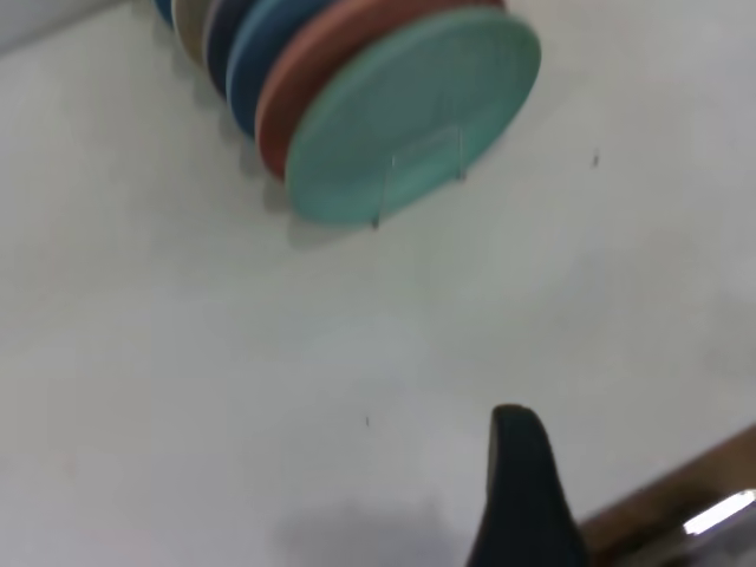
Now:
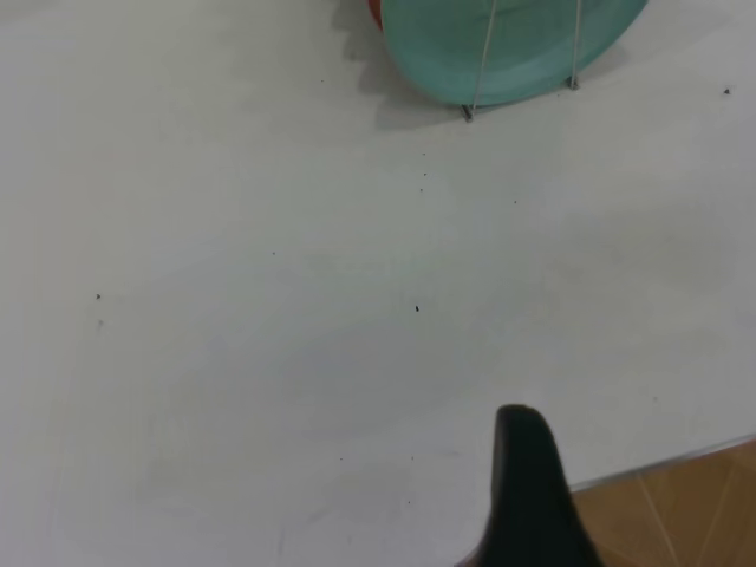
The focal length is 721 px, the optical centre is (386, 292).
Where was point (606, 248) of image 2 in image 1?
[516, 341]
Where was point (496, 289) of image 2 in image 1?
[431, 399]
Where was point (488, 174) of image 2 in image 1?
[403, 282]
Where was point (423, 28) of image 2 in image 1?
[324, 179]
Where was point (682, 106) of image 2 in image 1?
[560, 184]
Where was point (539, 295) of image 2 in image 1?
[467, 398]
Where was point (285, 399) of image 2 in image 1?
[270, 543]
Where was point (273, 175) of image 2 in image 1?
[204, 317]
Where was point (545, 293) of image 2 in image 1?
[472, 394]
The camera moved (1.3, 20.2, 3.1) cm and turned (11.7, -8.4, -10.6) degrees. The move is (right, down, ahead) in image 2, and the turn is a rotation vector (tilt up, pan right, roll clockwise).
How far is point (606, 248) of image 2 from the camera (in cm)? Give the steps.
Same point in image 1: (516, 341)
Lens distortion: small
Corrected for the turn = (516, 341) rotated by (-11.7, 8.4, 10.6) degrees = (610, 533)
Parallax in y = 533 - 248 = 285 px
Pixels from centre = 533 - 292 = 241 px
Depth = (focal length · move down - pixels from centre · move ahead) / parallax = (721 · 20.2 - 241 · 3.1) / 285 = (14564.2 - 747.1) / 285 = 13817.1 / 285 = 48.5 cm
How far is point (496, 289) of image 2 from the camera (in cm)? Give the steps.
Same point in image 1: (431, 399)
Lens distortion: small
Corrected for the turn = (431, 399) rotated by (-11.7, 8.4, 10.6) degrees = (508, 577)
Parallax in y = 577 - 289 = 288 px
Pixels from centre = 577 - 292 = 285 px
Depth = (focal length · move down - pixels from centre · move ahead) / parallax = (721 · 20.2 - 285 · 3.1) / 288 = (14564.2 - 883.5) / 288 = 13680.7 / 288 = 47.5 cm
